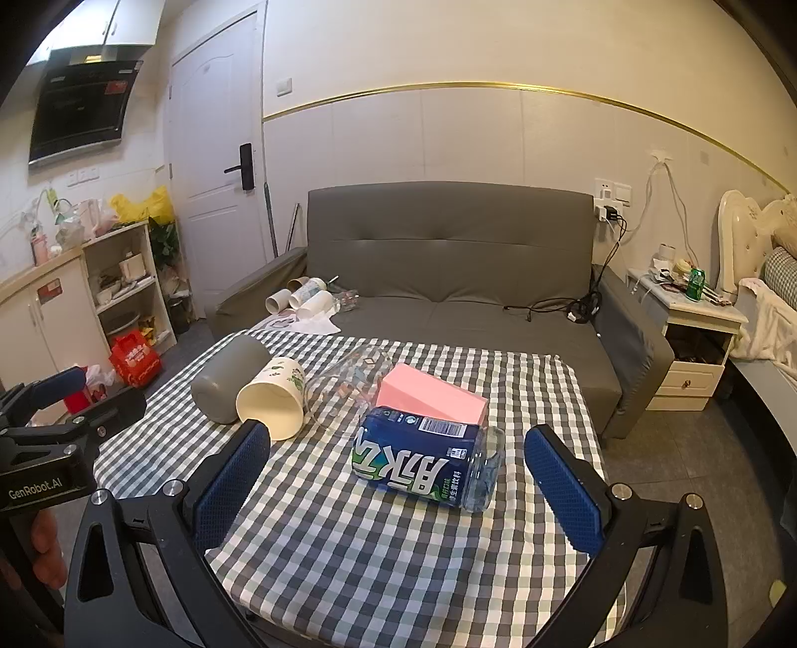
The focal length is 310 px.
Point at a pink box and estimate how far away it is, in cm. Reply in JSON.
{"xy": [408, 390], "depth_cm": 27.9}
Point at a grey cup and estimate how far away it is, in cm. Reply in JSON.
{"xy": [219, 381], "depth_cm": 29.4}
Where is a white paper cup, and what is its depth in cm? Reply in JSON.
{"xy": [272, 399], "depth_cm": 28.9}
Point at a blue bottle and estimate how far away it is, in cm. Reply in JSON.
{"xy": [447, 462], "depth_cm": 19.6}
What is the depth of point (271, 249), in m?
1.463
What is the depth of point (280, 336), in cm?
50.5
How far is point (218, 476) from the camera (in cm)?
6.7
